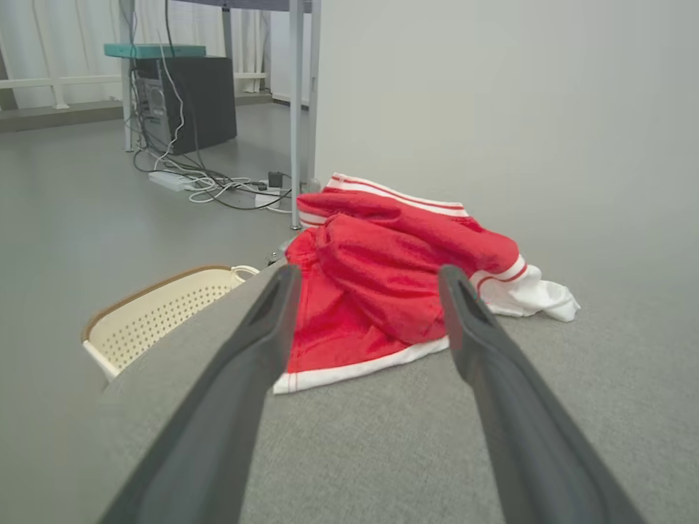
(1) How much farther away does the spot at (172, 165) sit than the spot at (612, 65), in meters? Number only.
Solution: 1.26
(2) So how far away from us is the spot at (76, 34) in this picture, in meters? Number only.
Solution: 2.23
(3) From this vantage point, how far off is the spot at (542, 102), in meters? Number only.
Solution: 0.66
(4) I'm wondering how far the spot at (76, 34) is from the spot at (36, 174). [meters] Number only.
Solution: 1.16
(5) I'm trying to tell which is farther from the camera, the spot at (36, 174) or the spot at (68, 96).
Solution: spot at (68, 96)
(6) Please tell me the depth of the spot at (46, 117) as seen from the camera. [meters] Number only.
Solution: 2.27
